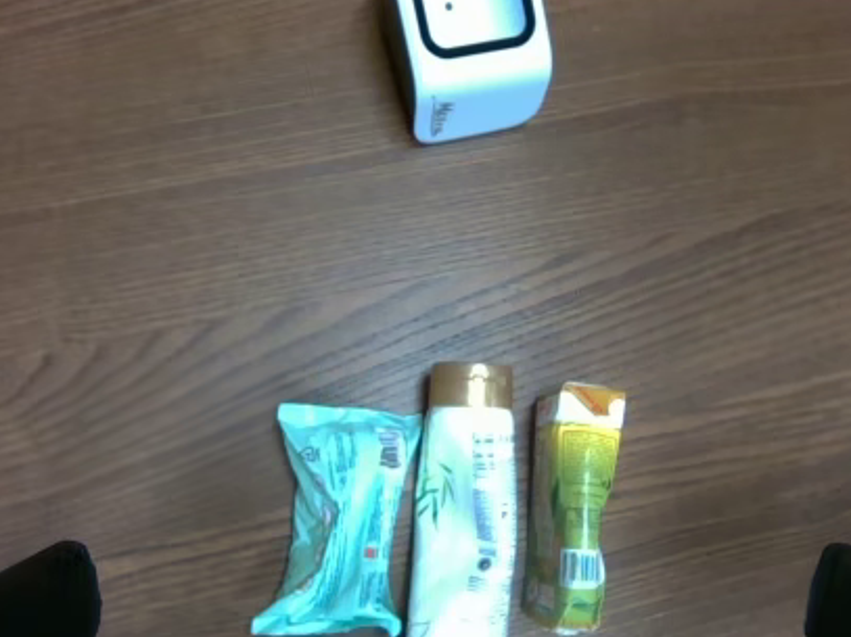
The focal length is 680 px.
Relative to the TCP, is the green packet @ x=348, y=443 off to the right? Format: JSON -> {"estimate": false}
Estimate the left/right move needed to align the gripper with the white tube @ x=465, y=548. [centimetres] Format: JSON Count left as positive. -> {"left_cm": -1.2}
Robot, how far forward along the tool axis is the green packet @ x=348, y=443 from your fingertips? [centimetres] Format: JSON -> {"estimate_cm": 24.9}
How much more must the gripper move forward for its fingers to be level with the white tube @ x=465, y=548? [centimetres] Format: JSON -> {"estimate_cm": 21.1}
